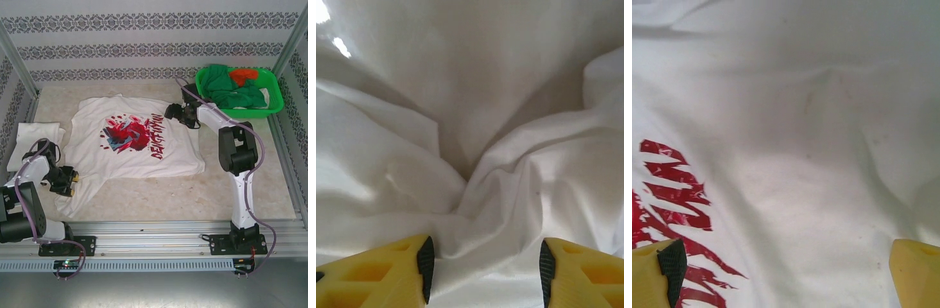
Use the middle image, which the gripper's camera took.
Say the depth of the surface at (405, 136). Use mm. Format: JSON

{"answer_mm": 90}

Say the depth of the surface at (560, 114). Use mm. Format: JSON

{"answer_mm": 87}

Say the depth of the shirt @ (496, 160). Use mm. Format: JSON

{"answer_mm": 92}

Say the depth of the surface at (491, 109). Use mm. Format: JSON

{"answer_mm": 86}

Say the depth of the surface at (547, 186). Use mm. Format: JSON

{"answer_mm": 100}

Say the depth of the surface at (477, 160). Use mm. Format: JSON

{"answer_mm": 99}

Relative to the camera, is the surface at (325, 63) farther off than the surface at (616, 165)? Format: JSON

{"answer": false}

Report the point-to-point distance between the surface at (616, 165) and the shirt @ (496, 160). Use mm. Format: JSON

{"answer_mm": 48}

